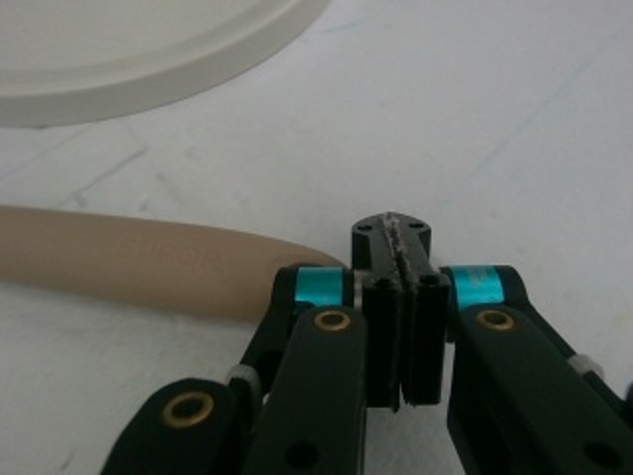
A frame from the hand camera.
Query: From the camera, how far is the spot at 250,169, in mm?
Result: 128 millimeters.
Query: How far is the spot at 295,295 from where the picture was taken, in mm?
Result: 78 millimeters.
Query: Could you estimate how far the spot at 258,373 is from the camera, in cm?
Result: 7.0 centimeters.
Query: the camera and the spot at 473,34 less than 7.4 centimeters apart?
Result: Nope.
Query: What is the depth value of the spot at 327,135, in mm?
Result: 134 millimeters.
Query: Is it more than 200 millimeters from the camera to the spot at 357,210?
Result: Nope.
